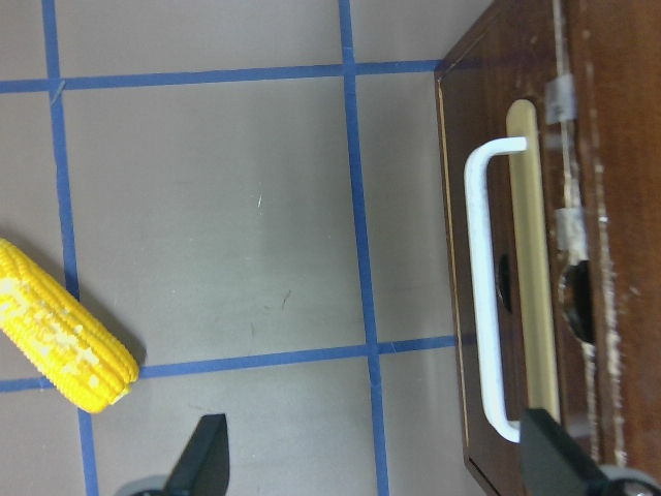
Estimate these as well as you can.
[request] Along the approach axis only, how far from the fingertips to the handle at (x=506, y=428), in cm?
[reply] about 9.8 cm
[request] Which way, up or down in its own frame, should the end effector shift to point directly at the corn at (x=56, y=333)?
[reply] down
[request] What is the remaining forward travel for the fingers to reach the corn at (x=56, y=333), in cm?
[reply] about 18.6 cm
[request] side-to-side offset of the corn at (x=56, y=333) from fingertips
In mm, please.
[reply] left: 216 mm
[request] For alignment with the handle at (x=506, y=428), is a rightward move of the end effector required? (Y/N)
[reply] Y
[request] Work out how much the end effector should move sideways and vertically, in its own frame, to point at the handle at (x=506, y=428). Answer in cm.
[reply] right: 8.2 cm, down: 5.2 cm
